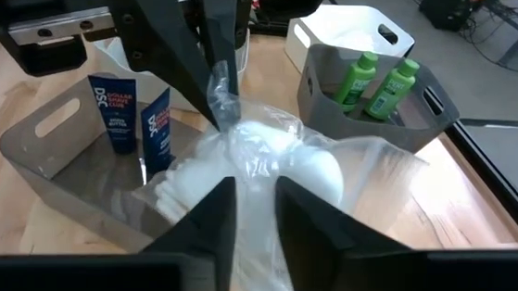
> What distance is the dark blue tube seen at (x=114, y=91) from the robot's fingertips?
241 millimetres.
